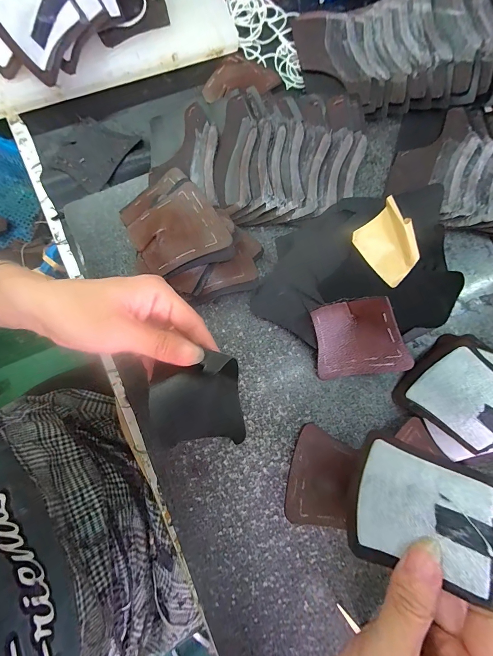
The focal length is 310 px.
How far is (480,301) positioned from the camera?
12.41 inches

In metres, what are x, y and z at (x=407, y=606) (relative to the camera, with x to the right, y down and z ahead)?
(0.079, 0.137, 0.153)

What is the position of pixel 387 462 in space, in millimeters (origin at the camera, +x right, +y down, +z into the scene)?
(89, 86, 198)

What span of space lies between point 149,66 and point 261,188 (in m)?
0.208

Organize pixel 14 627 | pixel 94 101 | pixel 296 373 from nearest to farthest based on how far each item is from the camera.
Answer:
pixel 14 627, pixel 296 373, pixel 94 101

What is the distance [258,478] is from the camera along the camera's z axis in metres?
0.280

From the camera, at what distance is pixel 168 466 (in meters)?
0.278

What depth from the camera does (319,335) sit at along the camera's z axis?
0.278 m

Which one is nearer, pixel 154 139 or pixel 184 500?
pixel 184 500

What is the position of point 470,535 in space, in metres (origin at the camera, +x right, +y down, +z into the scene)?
(0.112, 0.104, 0.157)

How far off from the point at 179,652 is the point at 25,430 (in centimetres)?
113.0

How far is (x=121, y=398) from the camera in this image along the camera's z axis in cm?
31.2

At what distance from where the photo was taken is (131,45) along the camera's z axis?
34.4 centimetres

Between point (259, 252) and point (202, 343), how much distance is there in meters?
0.131

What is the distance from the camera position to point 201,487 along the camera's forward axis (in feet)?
0.911

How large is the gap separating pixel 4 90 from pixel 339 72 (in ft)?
1.233

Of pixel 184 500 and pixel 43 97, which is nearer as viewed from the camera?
pixel 184 500

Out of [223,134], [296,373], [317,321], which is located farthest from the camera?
[223,134]

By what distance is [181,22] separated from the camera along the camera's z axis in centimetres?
35.1

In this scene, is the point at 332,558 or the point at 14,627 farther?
the point at 332,558

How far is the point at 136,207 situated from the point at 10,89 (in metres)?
0.201

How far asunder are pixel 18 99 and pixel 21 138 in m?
0.040

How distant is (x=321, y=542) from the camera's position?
0.272m
